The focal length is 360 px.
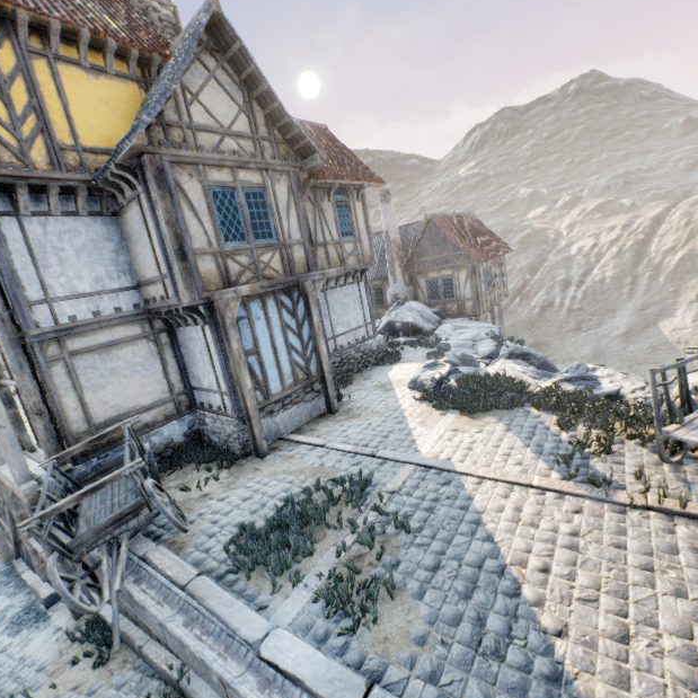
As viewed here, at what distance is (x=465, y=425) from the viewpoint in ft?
27.8

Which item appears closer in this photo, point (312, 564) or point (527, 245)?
point (312, 564)

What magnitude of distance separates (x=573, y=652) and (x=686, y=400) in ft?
14.2

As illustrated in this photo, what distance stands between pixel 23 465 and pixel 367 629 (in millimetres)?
7722

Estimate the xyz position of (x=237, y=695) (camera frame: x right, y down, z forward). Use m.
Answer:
(-1.17, 3.61, 3.80)

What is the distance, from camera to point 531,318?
41.1 m

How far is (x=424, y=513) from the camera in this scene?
19.4 ft

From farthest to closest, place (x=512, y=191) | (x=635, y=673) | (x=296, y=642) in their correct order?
(x=512, y=191)
(x=296, y=642)
(x=635, y=673)

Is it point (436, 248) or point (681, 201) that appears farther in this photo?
point (681, 201)

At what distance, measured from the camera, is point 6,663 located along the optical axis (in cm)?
757

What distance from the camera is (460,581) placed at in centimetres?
460

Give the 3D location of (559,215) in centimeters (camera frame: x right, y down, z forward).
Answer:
(3449, -2186, 5918)

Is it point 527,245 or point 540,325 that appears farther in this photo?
point 527,245

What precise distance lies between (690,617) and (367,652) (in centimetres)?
333

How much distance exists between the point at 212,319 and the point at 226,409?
2.39 metres

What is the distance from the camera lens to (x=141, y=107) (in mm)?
8437

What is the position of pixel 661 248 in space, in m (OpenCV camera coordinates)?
(34.53, -11.14, 40.11)

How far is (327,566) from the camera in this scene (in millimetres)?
5210

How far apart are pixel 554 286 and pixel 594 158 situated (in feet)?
176

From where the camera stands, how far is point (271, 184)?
9.30 m

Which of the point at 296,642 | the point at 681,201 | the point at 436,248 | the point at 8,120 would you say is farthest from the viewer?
the point at 681,201

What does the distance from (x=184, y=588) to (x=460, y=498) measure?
4389 mm

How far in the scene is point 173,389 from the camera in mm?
9745
